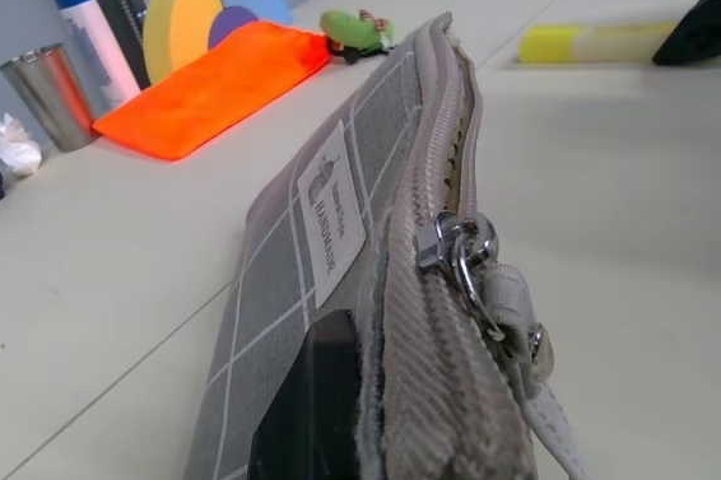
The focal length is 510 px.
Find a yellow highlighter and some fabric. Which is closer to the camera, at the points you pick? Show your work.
Yellow highlighter: pixel (547, 42), depth ≈ 32.6 cm
Fabric: pixel (264, 59), depth ≈ 45.7 cm
Compare the depths: 32.6 < 45.7
Answer: yellow highlighter
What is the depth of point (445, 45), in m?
0.130
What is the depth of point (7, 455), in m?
0.188
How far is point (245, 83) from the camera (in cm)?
43.7
